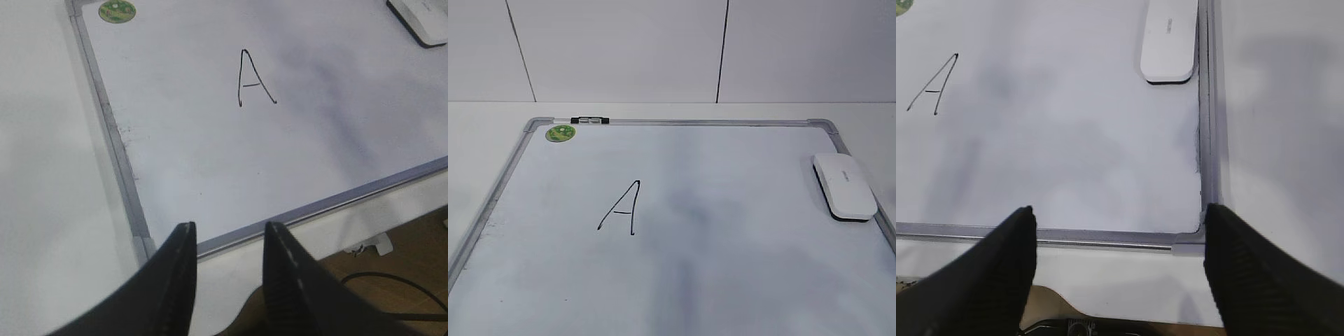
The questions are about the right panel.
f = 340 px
With respect to the gripper, is the eraser @ column 1169, row 40 located on the left or on the right? Right
Estimate the camera's range to the eraser @ column 1169, row 40. 0.402 meters
